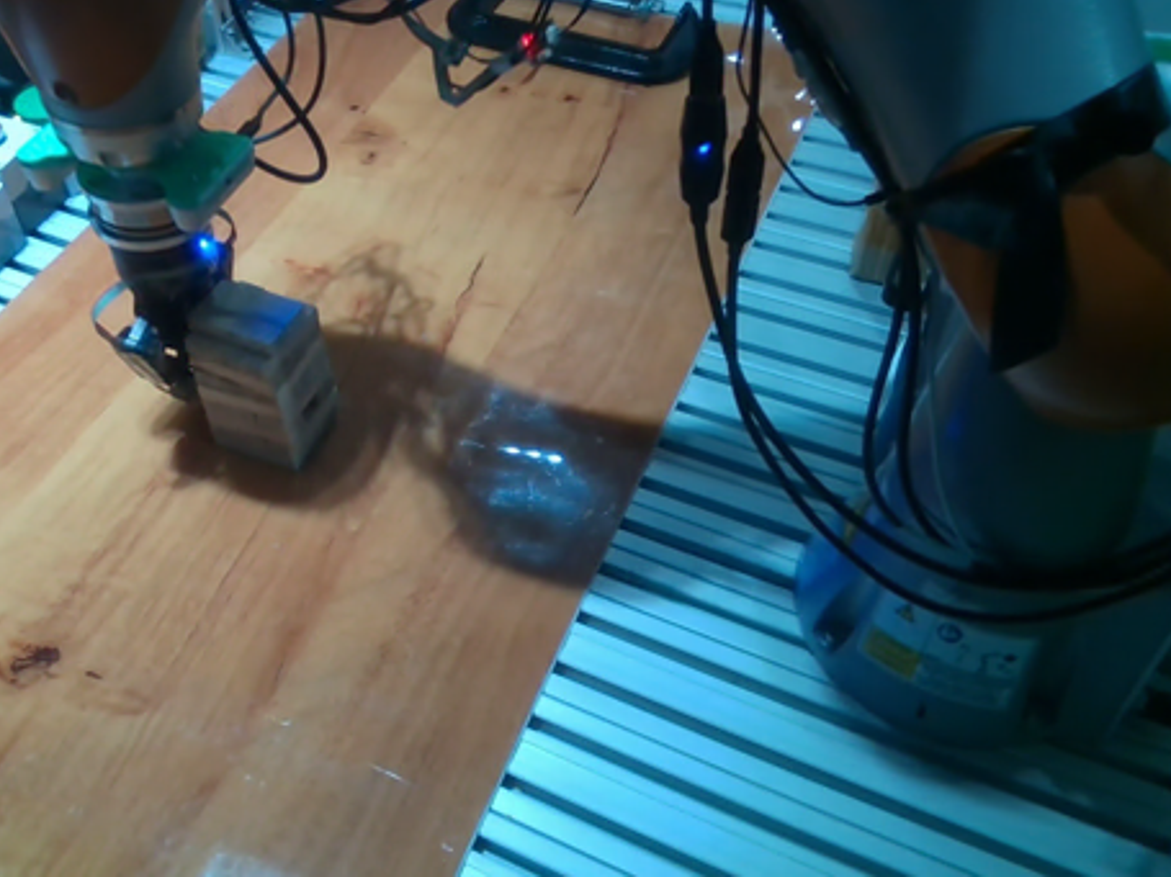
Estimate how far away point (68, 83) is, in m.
0.718
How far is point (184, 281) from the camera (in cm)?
86.8
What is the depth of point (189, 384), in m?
0.959
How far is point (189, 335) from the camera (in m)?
0.923
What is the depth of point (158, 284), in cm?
86.4
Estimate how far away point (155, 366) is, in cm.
90.0
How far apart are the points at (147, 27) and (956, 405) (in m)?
0.520
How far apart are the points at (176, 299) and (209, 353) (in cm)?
9.7
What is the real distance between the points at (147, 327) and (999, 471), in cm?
58.7
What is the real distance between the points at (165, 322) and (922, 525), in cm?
54.8
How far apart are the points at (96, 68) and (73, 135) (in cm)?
6.8
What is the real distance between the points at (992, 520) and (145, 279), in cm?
58.2
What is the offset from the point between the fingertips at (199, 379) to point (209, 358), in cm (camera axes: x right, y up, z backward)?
0.8, 1.7, -0.4
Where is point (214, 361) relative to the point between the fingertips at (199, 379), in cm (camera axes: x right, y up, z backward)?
1.2, 1.5, -0.3
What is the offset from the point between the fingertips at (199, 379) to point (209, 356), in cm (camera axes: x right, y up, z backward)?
0.8, 1.9, -0.1
